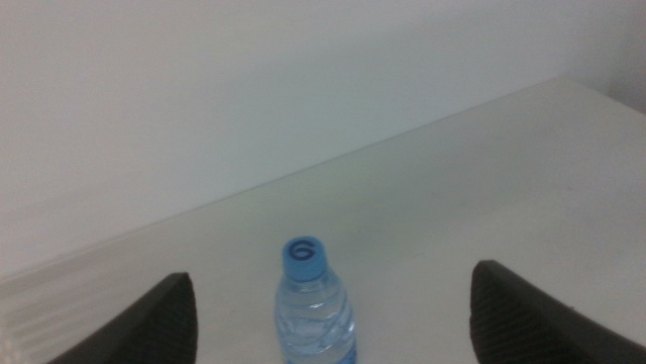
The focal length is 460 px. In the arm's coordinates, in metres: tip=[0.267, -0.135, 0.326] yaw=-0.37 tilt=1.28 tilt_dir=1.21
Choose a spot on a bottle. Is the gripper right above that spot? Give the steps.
Bottle: pixel (315, 309)
Going straight down, the gripper lands: below the image
Error right in the image ≈ -0.018 m
Error up in the image ≈ 0.129 m
Image right, in the arm's axes = (cos(yaw), sin(yaw)) = (cos(-0.37), sin(-0.37)) = (0.932, -0.362)
Image up, in the arm's axes = (-sin(yaw), cos(yaw)) = (0.362, 0.932)
Move = error right × image right + error up × image up = -0.018 × (0.932, -0.362) + 0.129 × (0.362, 0.932) = (0.030, 0.127) m
Target = tip + move = (0.267, -0.135) + (0.030, 0.127) = (0.297, -0.008) m
Length of the move = √(0.030² + 0.127²) = 0.130 m
Lined up (within 0.02 m)? 0.130 ≥ 0.02, so no
